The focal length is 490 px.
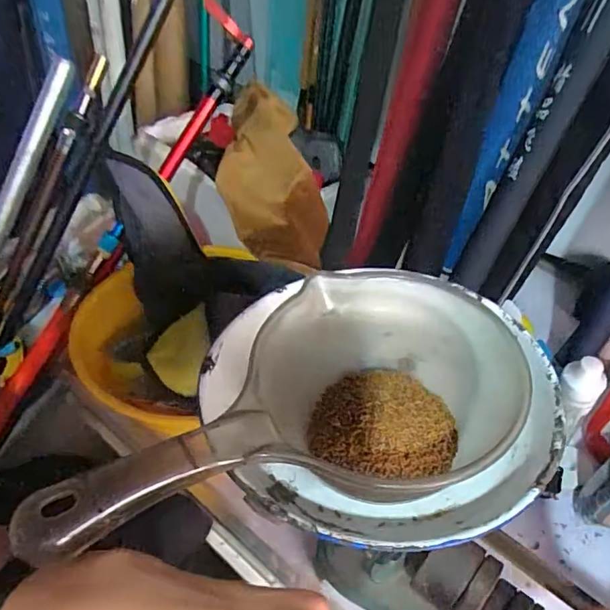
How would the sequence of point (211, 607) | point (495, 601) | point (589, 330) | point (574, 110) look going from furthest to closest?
point (589, 330)
point (574, 110)
point (495, 601)
point (211, 607)

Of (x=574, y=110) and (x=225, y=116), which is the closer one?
(x=574, y=110)

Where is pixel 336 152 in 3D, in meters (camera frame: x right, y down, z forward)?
(0.058, -0.214, 0.800)

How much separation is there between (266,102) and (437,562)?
682mm

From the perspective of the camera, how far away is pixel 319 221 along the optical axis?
0.705m

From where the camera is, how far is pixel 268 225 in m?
0.727

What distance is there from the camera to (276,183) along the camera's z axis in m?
0.708

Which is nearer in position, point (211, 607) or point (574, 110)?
point (211, 607)

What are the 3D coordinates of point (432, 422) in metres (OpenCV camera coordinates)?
(0.095, 0.087, 0.339)

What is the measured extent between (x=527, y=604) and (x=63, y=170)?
0.766m

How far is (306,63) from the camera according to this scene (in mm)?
954

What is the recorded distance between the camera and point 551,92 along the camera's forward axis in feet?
1.650

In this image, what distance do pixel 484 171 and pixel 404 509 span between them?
16.18 inches

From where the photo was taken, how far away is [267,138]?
0.752 m

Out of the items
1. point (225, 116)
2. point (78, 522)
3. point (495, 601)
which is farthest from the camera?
point (225, 116)

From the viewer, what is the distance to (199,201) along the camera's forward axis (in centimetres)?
79.1

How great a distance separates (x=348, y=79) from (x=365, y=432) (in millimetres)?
809

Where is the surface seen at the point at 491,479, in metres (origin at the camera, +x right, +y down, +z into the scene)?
(0.140, 0.130, 0.329)

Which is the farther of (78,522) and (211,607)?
(78,522)

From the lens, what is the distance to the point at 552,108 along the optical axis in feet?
1.658

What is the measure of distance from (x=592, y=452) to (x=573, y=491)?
6.1cm

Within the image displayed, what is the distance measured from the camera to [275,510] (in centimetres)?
27.9

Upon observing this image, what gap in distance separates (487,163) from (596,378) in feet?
0.887
